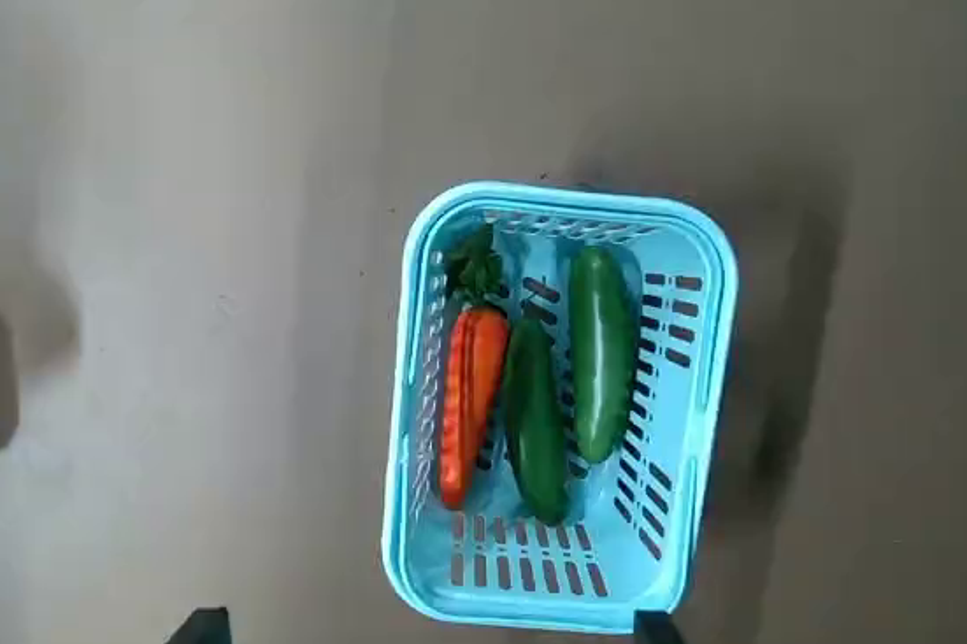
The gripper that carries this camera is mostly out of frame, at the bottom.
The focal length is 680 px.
Distance of the slender green vegetable at (602, 322) from the gripper fingertips (cm)? Roughly is fine. Digits only.
39

Exercise: find the lateral displacement from the fingertips to the carrot at (478, 344). (Unit: cm) Roughly is fine.
1 right

Does the TCP fall short of the slatted light-blue plastic basket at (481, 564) after 49 cm along its heading?
No.

The slatted light-blue plastic basket is on the left or the right of the end effector?
right

How far must I push the gripper forward so the fingertips line up with the carrot at (478, 344) (cm)? Roughly is fine. Digits only.
37

